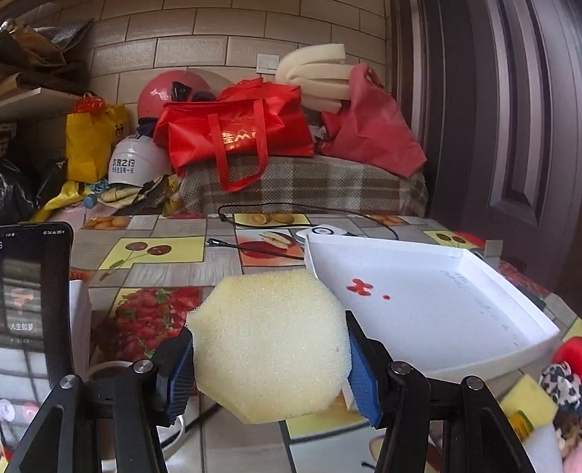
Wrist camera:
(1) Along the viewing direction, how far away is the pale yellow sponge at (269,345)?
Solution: 9.5 centimeters.
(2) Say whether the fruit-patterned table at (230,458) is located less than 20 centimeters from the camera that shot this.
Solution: Yes.
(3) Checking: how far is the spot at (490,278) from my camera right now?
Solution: 34.2 centimeters.
